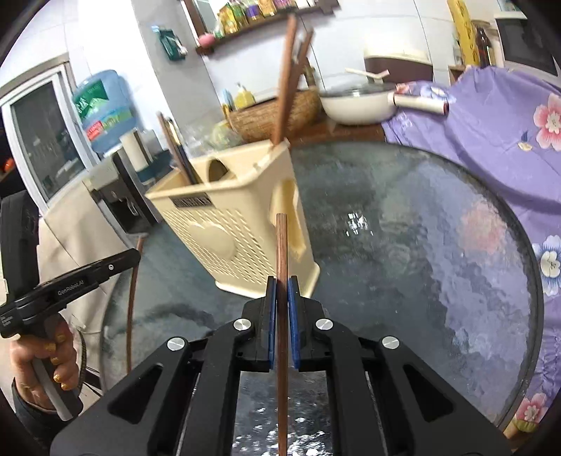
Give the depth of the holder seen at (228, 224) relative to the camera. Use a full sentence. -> The holder seen at (228, 224) has a depth from the camera of 16.2 cm.
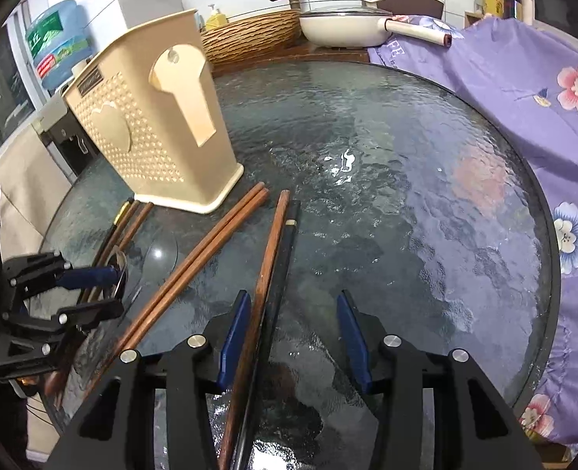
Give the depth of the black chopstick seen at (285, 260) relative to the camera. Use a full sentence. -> The black chopstick seen at (285, 260) has a depth from the camera of 15.5 cm.
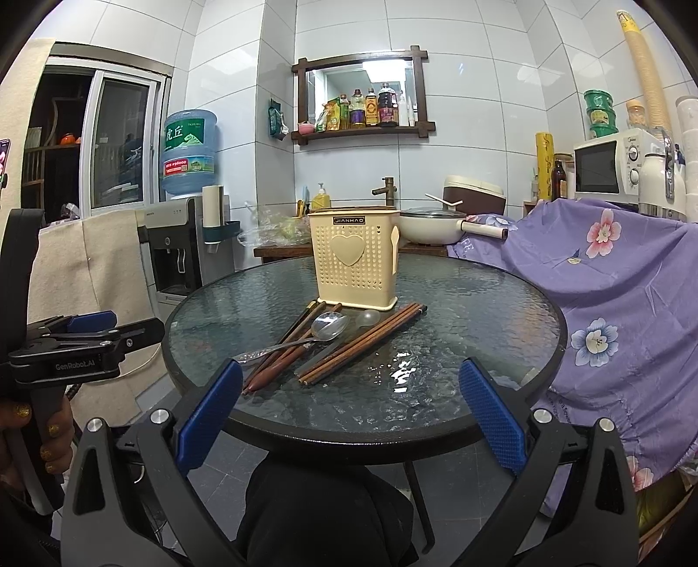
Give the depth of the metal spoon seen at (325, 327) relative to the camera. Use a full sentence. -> The metal spoon seen at (325, 327) has a depth from the camera of 34.2 cm.
